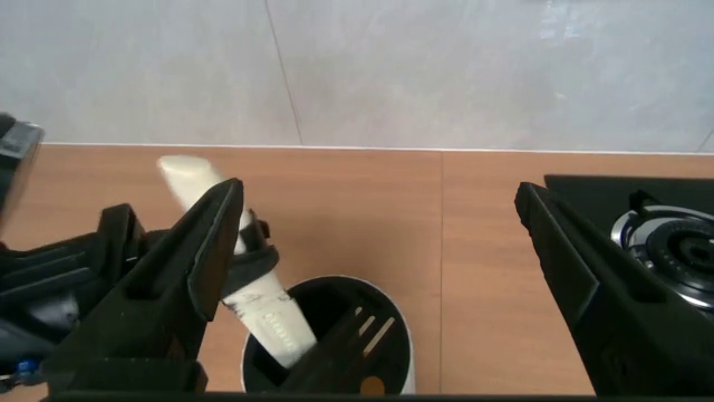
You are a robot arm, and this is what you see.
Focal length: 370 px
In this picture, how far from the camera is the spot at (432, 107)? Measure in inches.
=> Approximately 27.4 in.
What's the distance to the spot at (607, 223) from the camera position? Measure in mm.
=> Approximately 607 mm.
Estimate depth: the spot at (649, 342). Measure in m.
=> Approximately 0.067 m.
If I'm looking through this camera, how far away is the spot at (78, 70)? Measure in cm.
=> Approximately 79.9 cm.
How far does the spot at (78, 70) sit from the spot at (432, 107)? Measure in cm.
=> Approximately 77.7 cm.
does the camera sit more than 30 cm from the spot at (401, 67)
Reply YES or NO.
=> YES.
